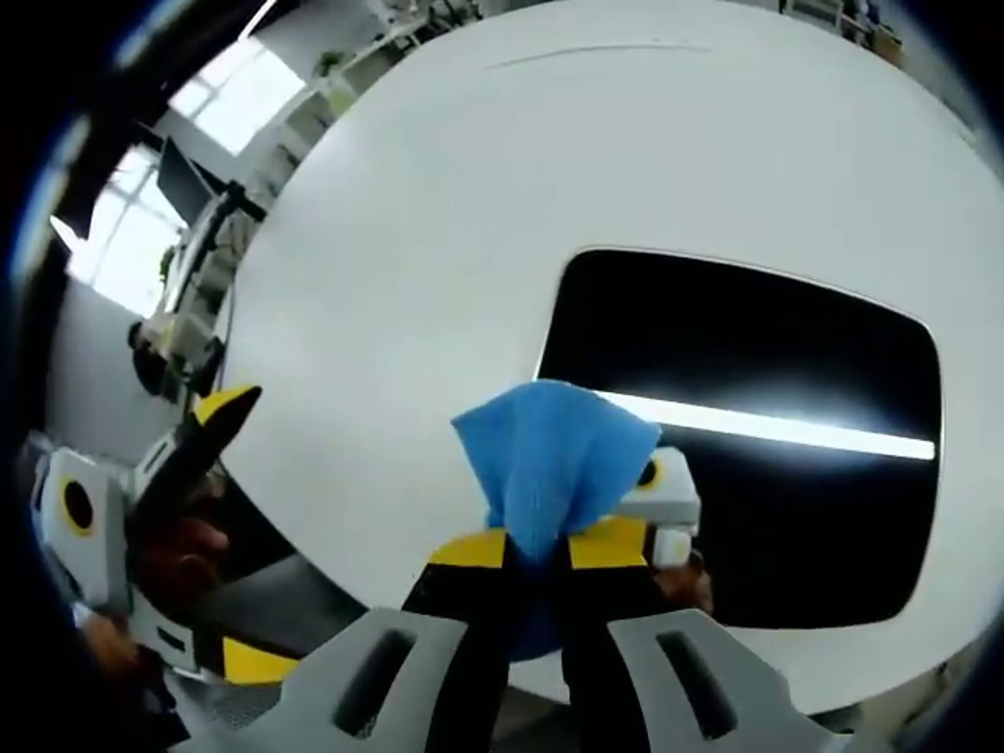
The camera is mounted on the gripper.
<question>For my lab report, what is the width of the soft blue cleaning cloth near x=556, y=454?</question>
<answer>Probably around 5.5 cm.</answer>
